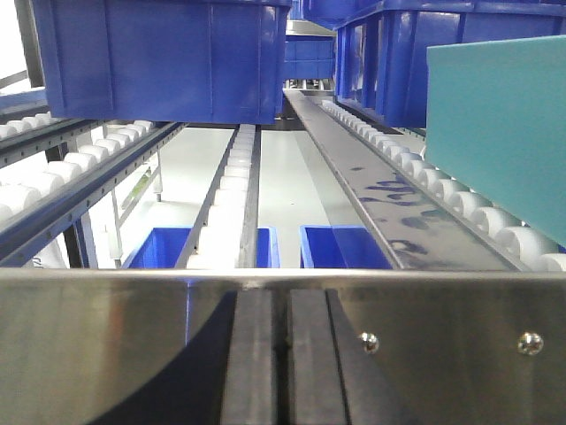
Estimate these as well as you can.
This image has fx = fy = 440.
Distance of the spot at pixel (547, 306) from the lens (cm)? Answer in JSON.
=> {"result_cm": 16.0}
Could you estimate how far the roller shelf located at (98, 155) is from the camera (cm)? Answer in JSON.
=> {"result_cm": 50.6}
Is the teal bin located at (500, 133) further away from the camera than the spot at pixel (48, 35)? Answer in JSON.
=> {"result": false}
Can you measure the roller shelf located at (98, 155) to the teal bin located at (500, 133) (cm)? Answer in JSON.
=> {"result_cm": 41.1}
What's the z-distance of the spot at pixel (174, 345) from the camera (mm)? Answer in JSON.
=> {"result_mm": 157}
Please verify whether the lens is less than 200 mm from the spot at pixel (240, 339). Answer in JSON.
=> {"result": true}
